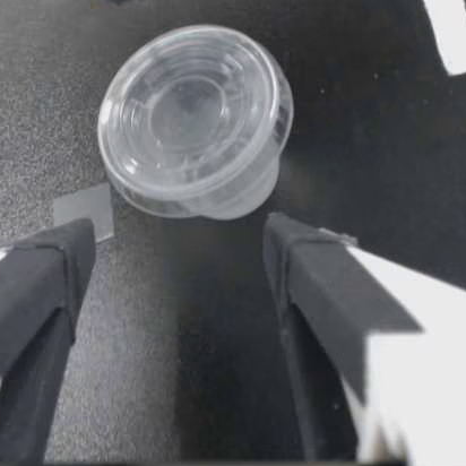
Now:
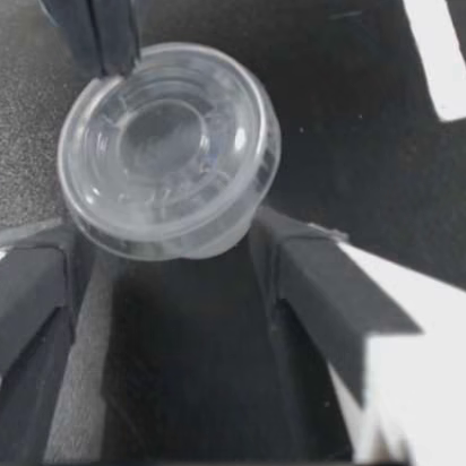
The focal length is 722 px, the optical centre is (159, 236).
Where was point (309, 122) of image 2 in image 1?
[328, 85]
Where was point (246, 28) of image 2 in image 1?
[268, 3]
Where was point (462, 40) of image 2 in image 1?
out of view
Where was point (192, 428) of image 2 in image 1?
[233, 360]
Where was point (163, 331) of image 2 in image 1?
[203, 278]
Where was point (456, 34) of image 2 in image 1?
out of view
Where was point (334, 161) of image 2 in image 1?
[352, 118]
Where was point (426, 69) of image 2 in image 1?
[435, 29]
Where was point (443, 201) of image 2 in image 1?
[453, 148]
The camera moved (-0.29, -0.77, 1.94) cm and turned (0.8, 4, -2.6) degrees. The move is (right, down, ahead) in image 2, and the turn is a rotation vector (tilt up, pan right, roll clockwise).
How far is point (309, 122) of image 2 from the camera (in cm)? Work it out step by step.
Same point in image 1: (328, 85)
Lens distortion: small
Without the rotation = (328, 85) rotated by (-0.8, -4, 2.6) degrees = (282, 104)
Shift in x = 282 - 309 = -27 px
Pixels from centre = 282 - 159 = 123 px
Depth = (focal length × move right - pixels from centre × move ahead) / shift = (722 × (-0.29) - 123 × 1.94) / (-27) = (-209.38 - 238.62) / (-27) = -448 / (-27) = 16.6 cm
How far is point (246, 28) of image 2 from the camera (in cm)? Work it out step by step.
Same point in image 1: (268, 3)
Lens distortion: small
Without the rotation = (268, 3) rotated by (-0.8, -4, 2.6) degrees = (227, 20)
Shift in x = 227 - 246 = -19 px
Pixels from centre = 227 - 159 = 68 px
Depth = (focal length × move right - pixels from centre × move ahead) / shift = (722 × (-0.29) - 68 × 1.94) / (-19) = (-209.38 - 131.92) / (-19) = -341.3 / (-19) = 18.0 cm
